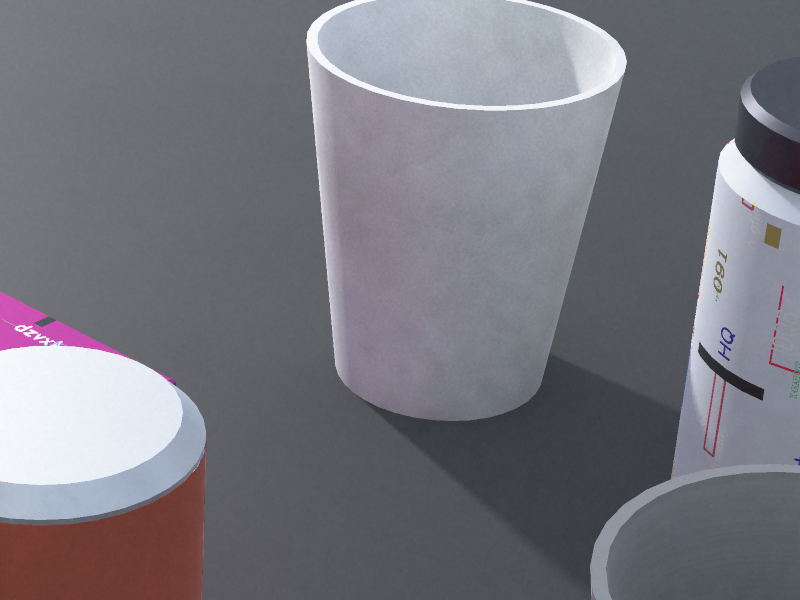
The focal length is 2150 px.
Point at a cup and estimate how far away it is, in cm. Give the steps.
Pixel: (454, 191)
Endpoints: (322, 210), (587, 210)
Span in the image = 587 − 322 = 265 px
True span ≈ 7.5 cm
Distance from the camera = focal length × true span ÷ span in the image = 2150 × 7.5 ÷ 265 = 60.8 cm
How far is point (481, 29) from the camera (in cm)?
64.6
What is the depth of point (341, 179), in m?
0.598
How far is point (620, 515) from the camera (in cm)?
42.0
